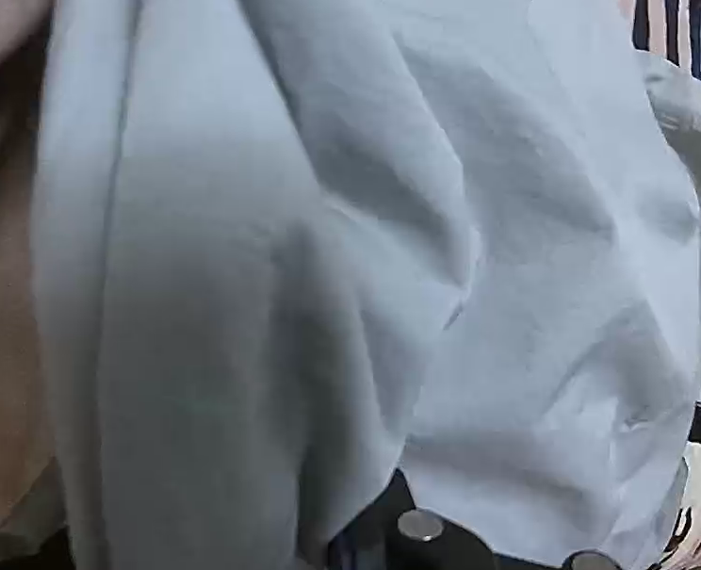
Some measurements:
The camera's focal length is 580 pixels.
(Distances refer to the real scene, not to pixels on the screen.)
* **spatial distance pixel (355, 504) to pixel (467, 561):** 2 centimetres.
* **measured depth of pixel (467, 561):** 8 centimetres.
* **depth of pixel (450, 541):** 8 centimetres.
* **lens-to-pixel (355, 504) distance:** 9 centimetres.
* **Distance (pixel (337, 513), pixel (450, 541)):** 2 centimetres.
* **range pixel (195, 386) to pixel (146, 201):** 3 centimetres.
